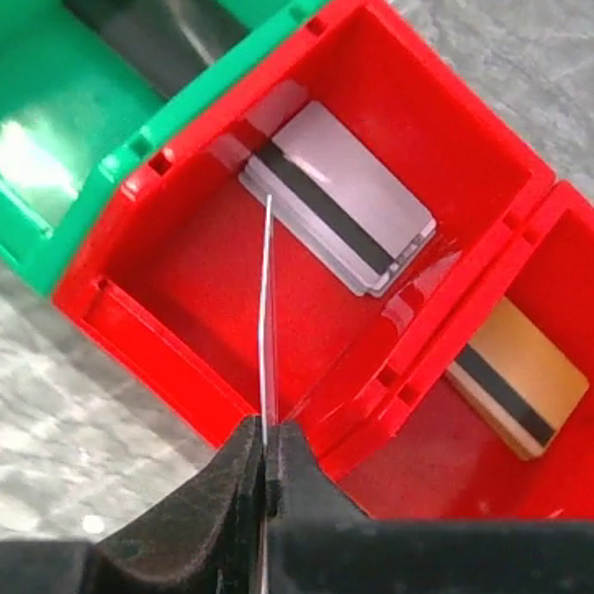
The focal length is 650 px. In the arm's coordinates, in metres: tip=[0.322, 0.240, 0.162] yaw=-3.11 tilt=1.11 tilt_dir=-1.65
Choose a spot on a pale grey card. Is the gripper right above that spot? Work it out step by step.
Pale grey card: pixel (339, 198)
Spot straight below the gripper: (215, 459)
Error right in the picture ≈ 0.057 m
Error up in the picture ≈ 0.129 m
Picture right, in the arm's axes = (cos(yaw), sin(yaw)) = (cos(-3.11), sin(-3.11)) = (-1.000, -0.032)
Picture up, in the arm's axes = (-sin(yaw), cos(yaw)) = (0.032, -1.000)
Move = error right × picture right + error up × picture up = 0.057 × (-1.000, -0.032) + 0.129 × (0.032, -1.000) = (-0.053, -0.131) m
New position = tip + move = (0.322, 0.240) + (-0.053, -0.131) = (0.269, 0.109) m
Length of the move = √((-0.053)² + (-0.131)²) = 0.141 m
Lined up (within 0.02 m)? 0.141 ≥ 0.02, so no
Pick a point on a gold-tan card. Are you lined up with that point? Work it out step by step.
Gold-tan card: pixel (516, 377)
Spot straight below the gripper: (215, 459)
Error right in the picture ≈ 0.152 m
Error up in the picture ≈ 0.044 m
Picture right, in the arm's axes = (cos(yaw), sin(yaw)) = (cos(-3.11), sin(-3.11)) = (-1.000, -0.032)
Picture up, in the arm's axes = (-sin(yaw), cos(yaw)) = (0.032, -1.000)
Move = error right × picture right + error up × picture up = 0.152 × (-1.000, -0.032) + 0.044 × (0.032, -1.000) = (-0.151, -0.049) m
New position = tip + move = (0.322, 0.240) + (-0.151, -0.049) = (0.171, 0.191) m
Length of the move = √((-0.151)² + (-0.049)²) = 0.159 m
Lined up (within 0.02 m)? 0.159 ≥ 0.02, so no
